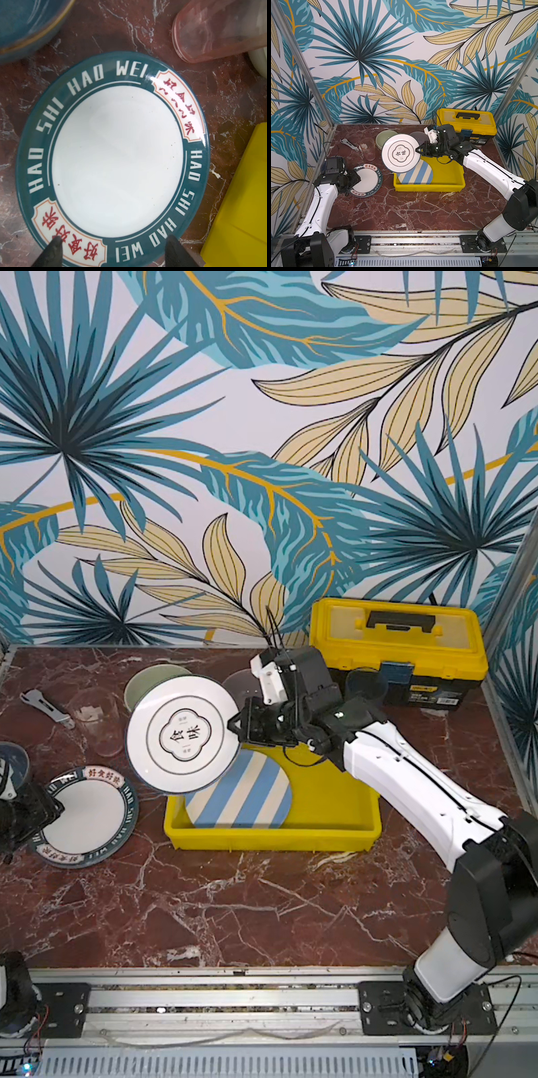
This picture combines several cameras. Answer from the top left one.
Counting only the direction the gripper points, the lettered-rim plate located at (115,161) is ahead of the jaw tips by 4 inches.
